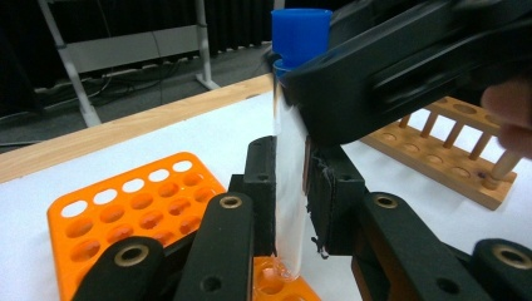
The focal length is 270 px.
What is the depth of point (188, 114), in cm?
45.7
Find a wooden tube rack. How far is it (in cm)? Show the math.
Location: (481, 178)
Edge pixels: (429, 176), (467, 105)
Size in the image = √((467 - 429)² + (176 - 105)²) = 81 px
Actual size ≈ 8.7 cm
Distance from the camera = focal length · actual size / size in the image = 270 · 8.7 / 81 = 29.0 cm
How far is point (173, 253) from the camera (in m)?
0.065
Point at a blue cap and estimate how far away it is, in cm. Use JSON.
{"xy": [300, 33], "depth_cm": 6.3}
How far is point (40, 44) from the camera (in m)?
1.628
